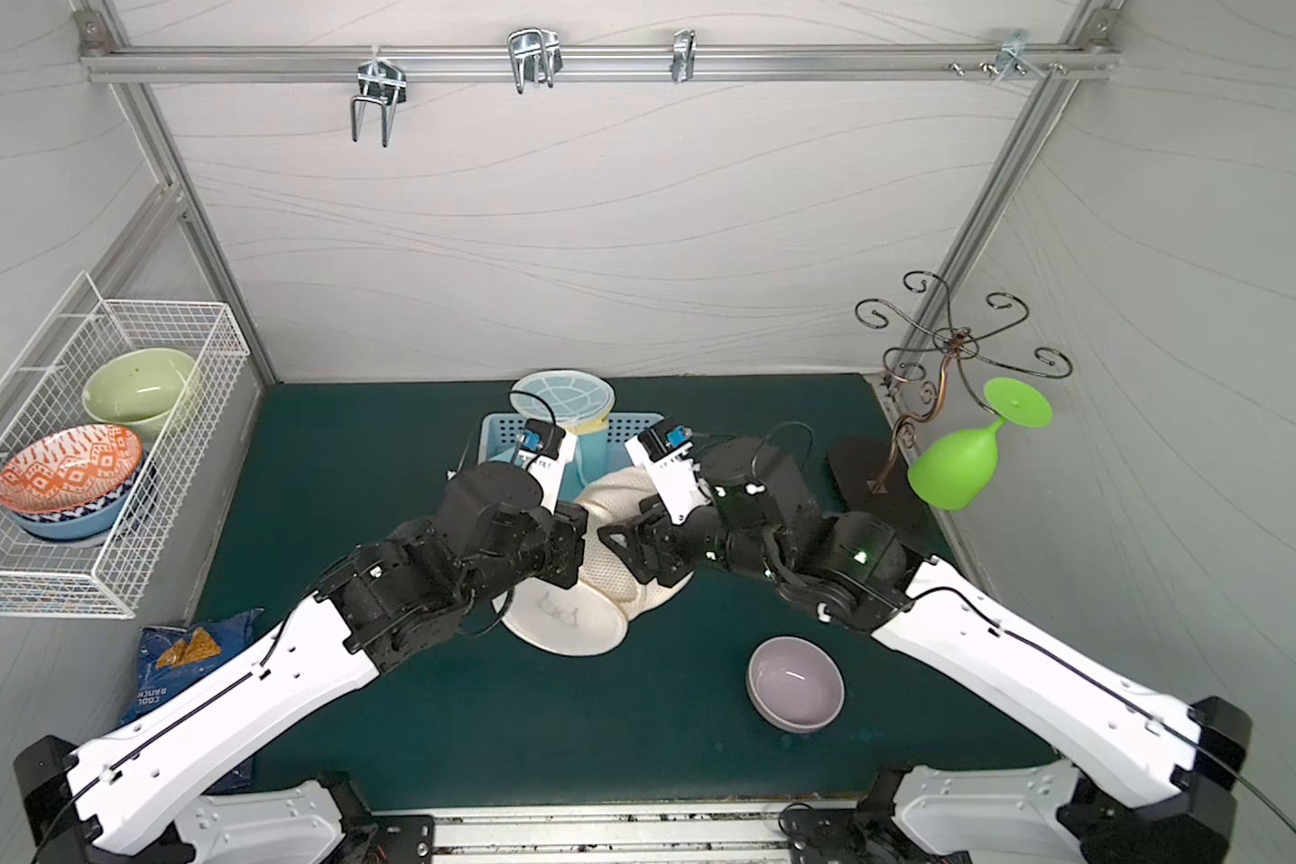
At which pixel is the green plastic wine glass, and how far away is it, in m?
(956, 468), 0.815 m
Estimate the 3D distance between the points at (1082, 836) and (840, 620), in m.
0.218
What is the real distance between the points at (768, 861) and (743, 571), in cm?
42.2
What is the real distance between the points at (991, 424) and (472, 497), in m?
0.648
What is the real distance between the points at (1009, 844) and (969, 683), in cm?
20.5
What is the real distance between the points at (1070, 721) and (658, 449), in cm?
34.1
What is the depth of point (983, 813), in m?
0.552
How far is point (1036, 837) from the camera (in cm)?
50.6
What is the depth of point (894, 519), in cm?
102.8
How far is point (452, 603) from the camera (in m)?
0.490
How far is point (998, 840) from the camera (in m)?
0.549
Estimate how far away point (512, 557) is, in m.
0.500
